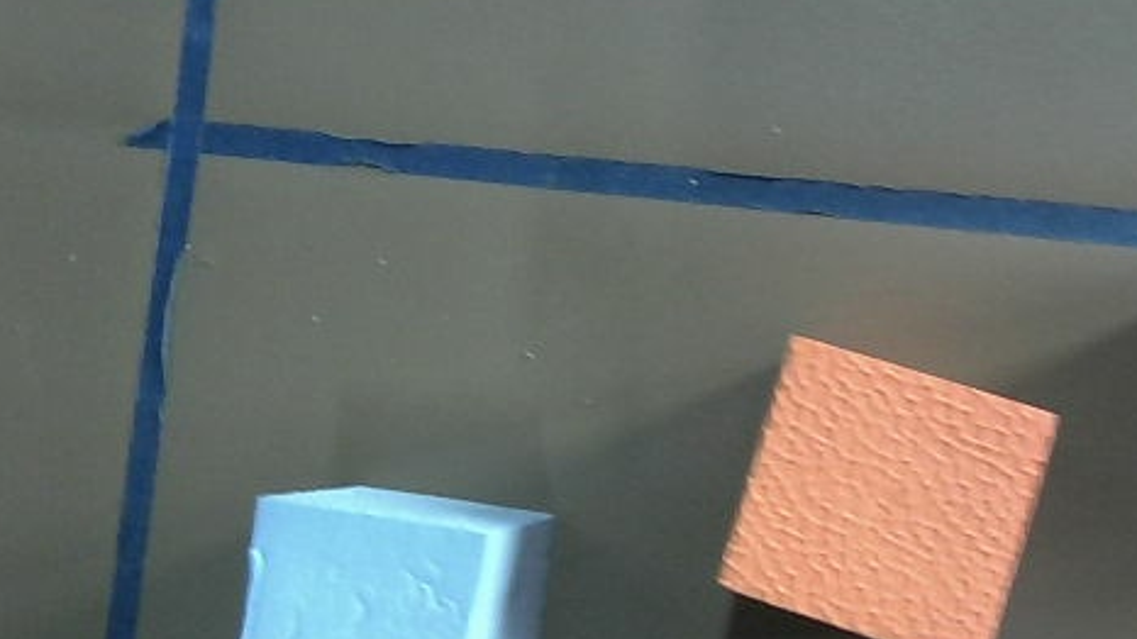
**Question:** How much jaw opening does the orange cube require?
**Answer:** 6.1 centimeters

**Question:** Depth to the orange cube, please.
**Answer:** 25.0 centimeters

